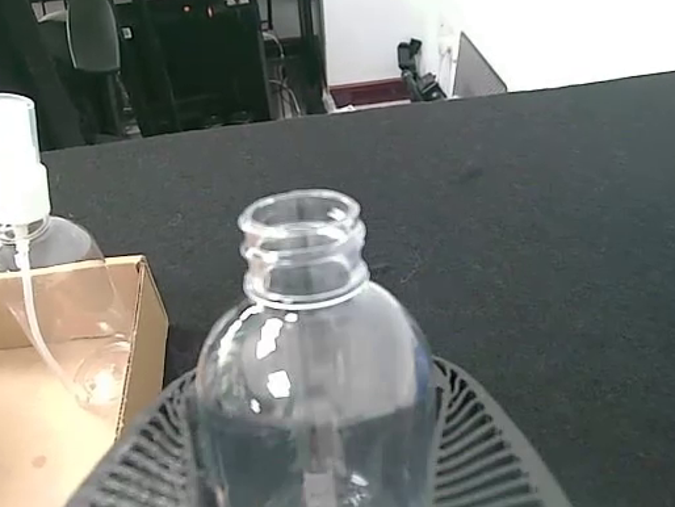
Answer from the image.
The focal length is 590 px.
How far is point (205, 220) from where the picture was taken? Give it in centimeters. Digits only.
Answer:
37
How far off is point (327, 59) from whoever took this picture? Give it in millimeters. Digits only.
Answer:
1704
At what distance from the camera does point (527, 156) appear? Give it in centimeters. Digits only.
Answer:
39
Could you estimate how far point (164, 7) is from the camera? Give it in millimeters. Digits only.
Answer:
1456
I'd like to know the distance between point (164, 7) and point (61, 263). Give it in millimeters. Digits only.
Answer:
1393
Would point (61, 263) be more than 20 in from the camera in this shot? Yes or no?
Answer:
no
